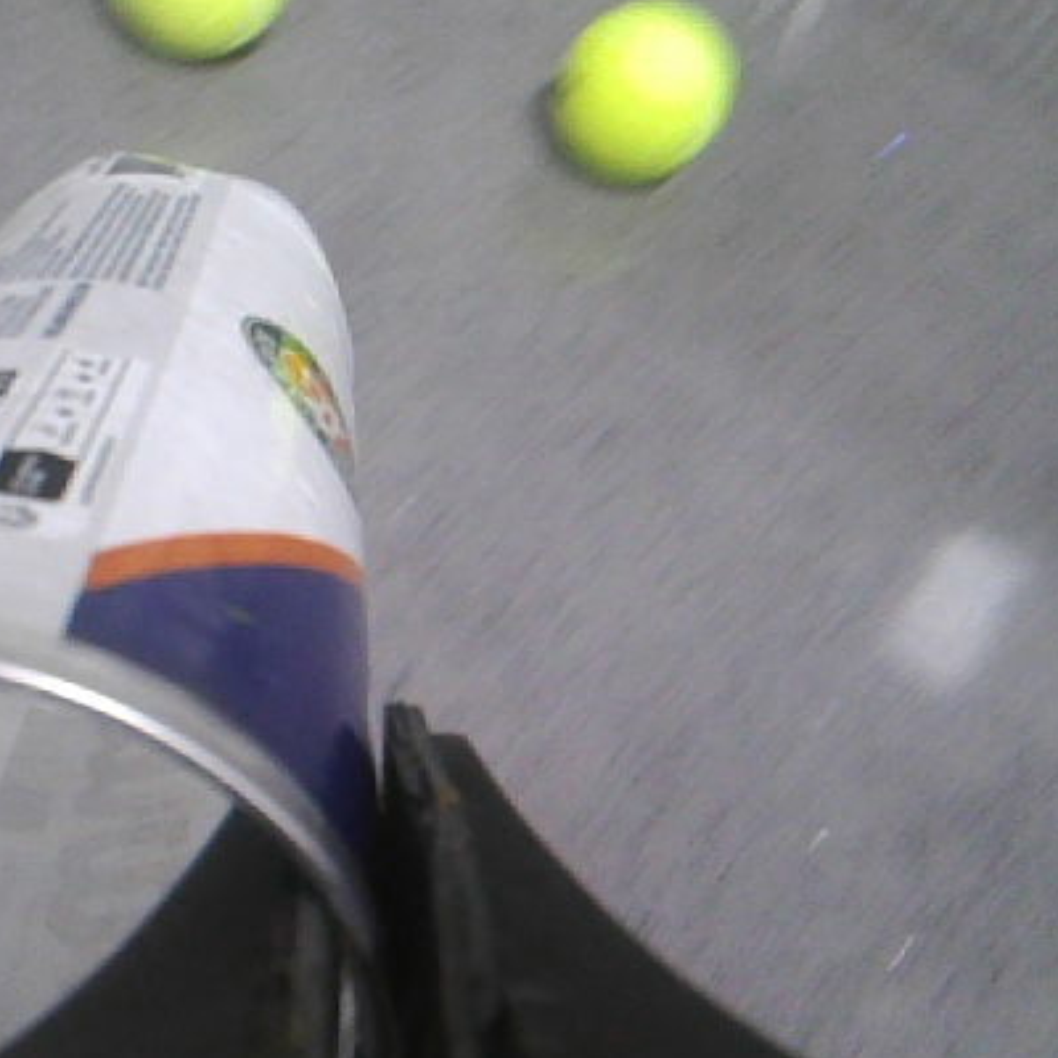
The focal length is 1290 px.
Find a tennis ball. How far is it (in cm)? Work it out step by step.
Pixel: (646, 85)
Edge pixels: (585, 30), (701, 146)
Span in pixels = √((701 − 585)² + (146 − 30)²) = 164 px
True span ≈ 6.4 cm
Distance from the camera = focal length × true span / span in pixels = 1290 × 6.4 / 164 = 50.3 cm
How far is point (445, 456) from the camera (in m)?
0.431
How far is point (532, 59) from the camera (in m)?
0.562
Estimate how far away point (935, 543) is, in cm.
45.2
